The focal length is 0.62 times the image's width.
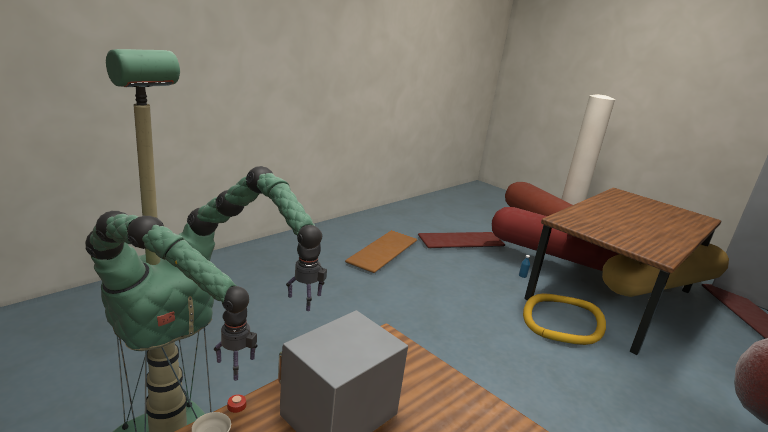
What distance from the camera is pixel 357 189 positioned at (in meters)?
5.51

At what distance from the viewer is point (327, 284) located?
160.60 inches

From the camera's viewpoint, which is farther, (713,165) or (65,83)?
(713,165)

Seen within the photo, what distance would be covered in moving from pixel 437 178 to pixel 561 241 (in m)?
2.39

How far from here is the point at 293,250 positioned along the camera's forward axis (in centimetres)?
457.3

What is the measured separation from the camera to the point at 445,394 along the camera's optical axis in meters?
1.71

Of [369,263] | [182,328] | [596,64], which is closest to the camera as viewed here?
[182,328]

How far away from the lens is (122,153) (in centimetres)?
354.3

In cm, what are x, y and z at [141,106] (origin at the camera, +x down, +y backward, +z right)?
(-37.7, -166.3, -83.5)

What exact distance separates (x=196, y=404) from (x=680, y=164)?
5.45 meters

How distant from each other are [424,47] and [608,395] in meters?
3.99

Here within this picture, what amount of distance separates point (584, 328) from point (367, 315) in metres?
1.76

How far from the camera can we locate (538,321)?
3.92 m

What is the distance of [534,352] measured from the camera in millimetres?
3537

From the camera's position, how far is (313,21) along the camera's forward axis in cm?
432.2

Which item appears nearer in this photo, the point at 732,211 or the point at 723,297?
the point at 723,297

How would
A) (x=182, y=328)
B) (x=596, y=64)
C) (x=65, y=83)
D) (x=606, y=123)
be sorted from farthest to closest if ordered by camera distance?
(x=596, y=64)
(x=606, y=123)
(x=65, y=83)
(x=182, y=328)

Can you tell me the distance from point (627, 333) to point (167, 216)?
386.6 cm

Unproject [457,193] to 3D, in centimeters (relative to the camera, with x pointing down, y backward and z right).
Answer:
(-31.1, -667.0, 101.4)

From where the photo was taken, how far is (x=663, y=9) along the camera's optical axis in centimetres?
526.5

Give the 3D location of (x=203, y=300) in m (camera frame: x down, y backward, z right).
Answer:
(0.335, -1.917, -0.716)

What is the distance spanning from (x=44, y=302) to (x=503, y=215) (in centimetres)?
388.2

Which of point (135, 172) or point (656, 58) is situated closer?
point (135, 172)
